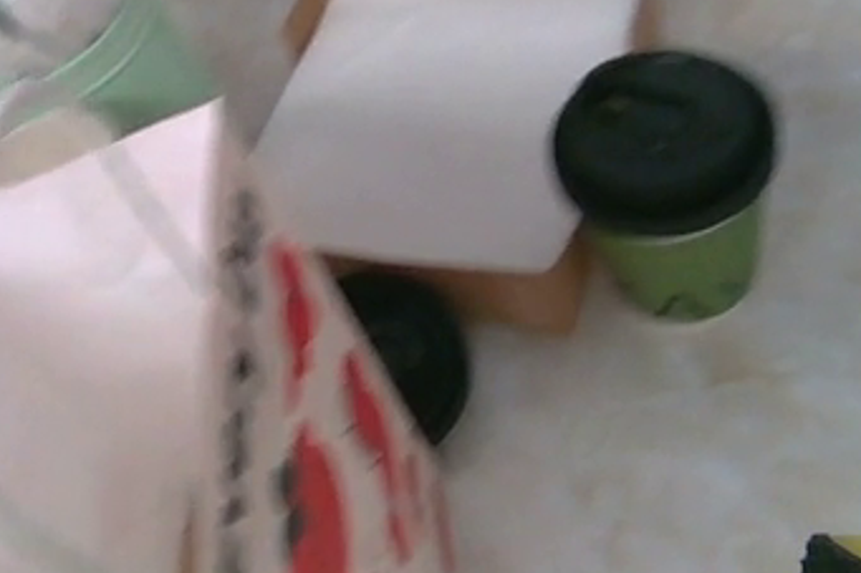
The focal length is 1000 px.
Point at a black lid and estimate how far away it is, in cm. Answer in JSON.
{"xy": [662, 137], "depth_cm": 38.1}
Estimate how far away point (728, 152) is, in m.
0.365
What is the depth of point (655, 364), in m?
0.457
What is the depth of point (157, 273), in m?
0.270
